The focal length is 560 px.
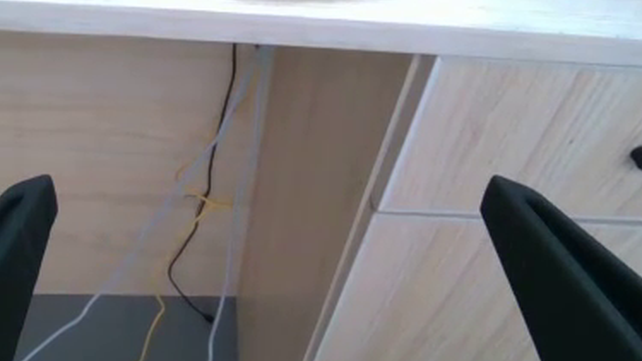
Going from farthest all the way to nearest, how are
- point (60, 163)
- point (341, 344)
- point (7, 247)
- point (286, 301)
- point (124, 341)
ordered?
1. point (124, 341)
2. point (60, 163)
3. point (286, 301)
4. point (341, 344)
5. point (7, 247)

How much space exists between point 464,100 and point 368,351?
294 mm

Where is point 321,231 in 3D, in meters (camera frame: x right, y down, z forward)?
(-0.003, 0.051, 0.563)

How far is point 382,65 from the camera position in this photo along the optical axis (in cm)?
41.7

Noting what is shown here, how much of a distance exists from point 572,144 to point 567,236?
1.084ft

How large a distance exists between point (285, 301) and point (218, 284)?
518mm

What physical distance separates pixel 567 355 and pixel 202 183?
3.010ft

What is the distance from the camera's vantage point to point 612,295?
107mm

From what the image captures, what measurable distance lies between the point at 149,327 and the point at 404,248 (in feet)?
2.669

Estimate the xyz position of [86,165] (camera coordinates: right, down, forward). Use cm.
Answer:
(-40.1, -2.6, 92.9)

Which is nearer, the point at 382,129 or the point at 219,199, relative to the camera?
the point at 382,129

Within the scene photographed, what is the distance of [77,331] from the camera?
42.96 inches

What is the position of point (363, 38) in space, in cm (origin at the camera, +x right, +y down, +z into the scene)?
(2.3, -8.3, 35.1)

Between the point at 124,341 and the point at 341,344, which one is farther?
the point at 124,341

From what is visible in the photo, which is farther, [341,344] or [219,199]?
[219,199]

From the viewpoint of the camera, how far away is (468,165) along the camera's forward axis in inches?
16.86

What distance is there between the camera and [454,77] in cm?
36.6

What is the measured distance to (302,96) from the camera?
64.8cm

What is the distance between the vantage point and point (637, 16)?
1.247ft

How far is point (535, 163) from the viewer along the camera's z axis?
0.436m

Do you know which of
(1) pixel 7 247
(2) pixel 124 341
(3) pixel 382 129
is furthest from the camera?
(2) pixel 124 341

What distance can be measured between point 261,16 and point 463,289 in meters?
0.310

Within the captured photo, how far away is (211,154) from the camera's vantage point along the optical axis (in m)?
0.944
